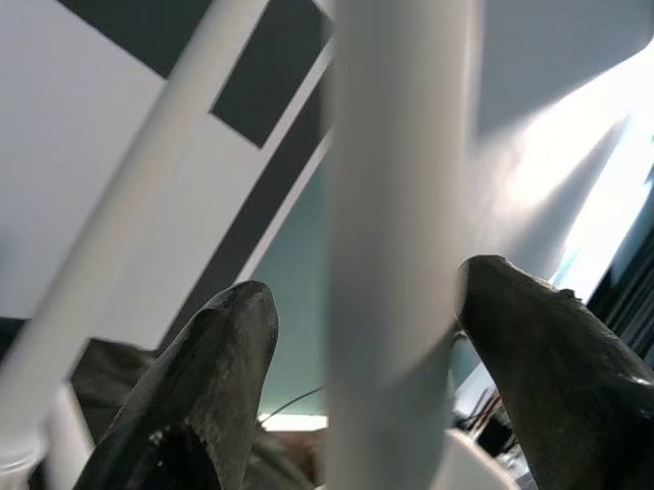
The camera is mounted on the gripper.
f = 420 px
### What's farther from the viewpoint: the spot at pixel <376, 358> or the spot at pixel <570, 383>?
The spot at pixel <376, 358>.

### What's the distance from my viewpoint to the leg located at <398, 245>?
82 mm.

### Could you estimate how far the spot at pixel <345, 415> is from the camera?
91 mm or so.

